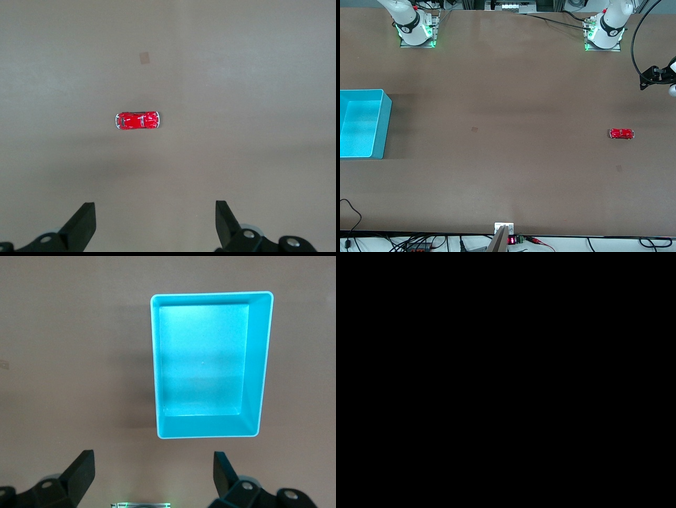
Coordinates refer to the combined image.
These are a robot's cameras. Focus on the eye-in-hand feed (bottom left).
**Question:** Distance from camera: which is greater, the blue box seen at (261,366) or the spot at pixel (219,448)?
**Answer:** spot at pixel (219,448)

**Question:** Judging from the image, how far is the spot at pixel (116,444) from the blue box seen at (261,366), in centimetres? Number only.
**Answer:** 44.9

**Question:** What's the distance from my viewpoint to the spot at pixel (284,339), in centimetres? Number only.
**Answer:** 51.2

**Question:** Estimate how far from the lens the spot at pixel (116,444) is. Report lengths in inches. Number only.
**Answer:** 23.7

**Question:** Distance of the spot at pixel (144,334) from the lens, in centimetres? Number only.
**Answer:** 51.2

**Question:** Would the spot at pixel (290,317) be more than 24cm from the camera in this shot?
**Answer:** yes

